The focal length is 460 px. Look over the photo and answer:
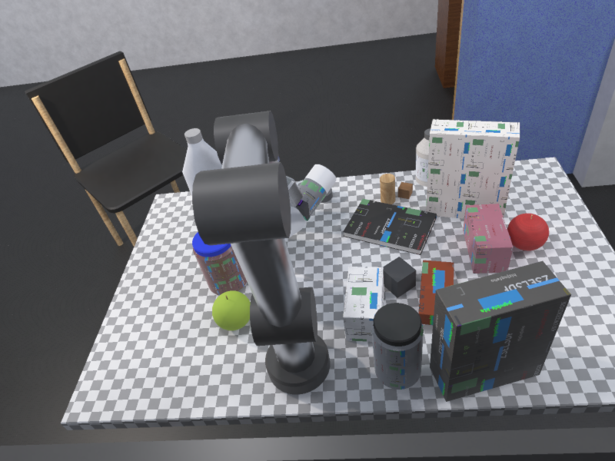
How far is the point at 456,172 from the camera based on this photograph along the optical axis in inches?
38.27

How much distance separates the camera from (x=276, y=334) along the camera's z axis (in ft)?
2.294

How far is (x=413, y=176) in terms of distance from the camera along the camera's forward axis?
1187 millimetres

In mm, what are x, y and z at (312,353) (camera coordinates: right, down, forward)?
(9, 208, 790)

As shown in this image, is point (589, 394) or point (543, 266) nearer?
point (543, 266)

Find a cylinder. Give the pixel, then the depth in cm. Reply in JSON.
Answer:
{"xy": [387, 188], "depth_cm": 108.5}

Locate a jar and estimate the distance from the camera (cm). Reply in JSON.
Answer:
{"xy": [218, 266], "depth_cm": 91.5}

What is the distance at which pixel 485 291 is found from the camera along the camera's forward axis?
0.643 m

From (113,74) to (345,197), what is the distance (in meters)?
1.370

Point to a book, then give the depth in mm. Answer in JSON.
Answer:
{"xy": [390, 226], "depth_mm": 1044}

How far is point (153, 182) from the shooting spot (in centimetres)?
192.0

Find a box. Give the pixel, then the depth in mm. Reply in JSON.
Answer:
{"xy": [495, 329], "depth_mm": 637}

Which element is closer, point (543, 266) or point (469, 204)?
point (543, 266)

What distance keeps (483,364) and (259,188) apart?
0.451 meters

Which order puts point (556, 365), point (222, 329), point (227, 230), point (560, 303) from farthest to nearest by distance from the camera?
point (222, 329)
point (556, 365)
point (560, 303)
point (227, 230)

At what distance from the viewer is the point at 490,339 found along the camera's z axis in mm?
651

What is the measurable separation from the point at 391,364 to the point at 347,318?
12.1 cm

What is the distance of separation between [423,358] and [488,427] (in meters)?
0.859

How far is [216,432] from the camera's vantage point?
1.587m

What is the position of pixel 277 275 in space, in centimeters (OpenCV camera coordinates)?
(-3.9, 5.8, 59.6)

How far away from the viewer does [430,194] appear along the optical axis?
103.1 centimetres
